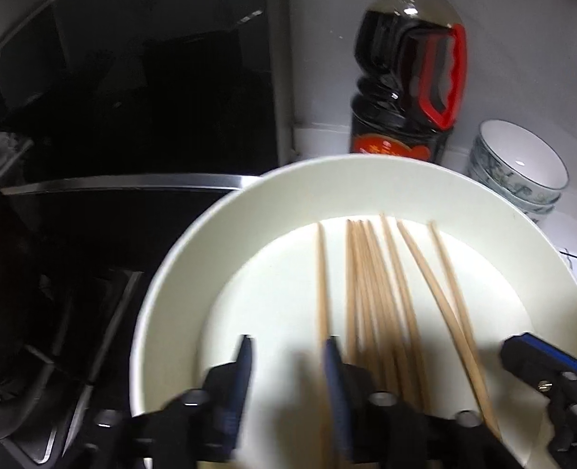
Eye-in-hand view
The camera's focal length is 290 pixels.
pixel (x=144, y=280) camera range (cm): 24.6
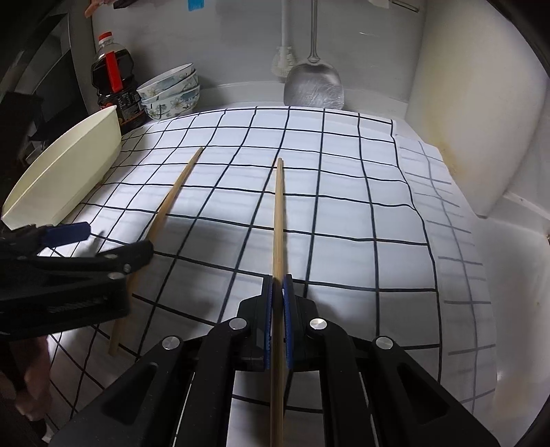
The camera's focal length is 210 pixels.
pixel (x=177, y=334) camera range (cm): 10.9
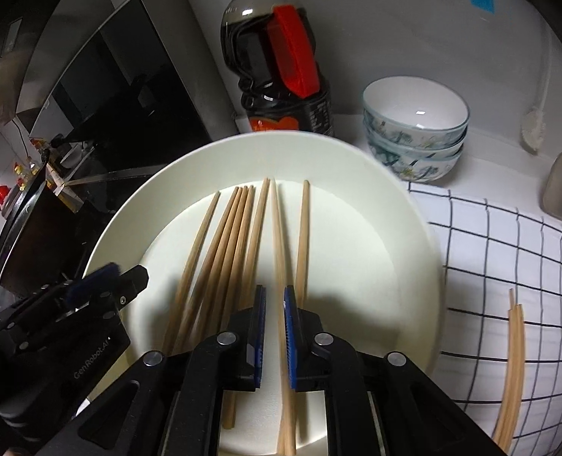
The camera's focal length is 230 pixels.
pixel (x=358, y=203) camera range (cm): 19.6
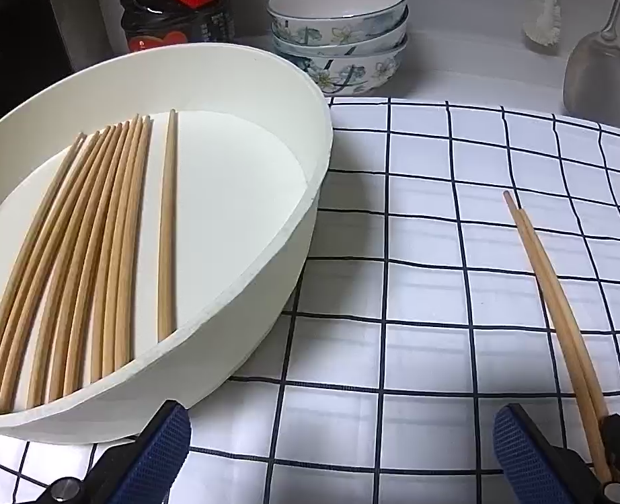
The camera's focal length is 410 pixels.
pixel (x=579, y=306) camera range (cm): 20.7
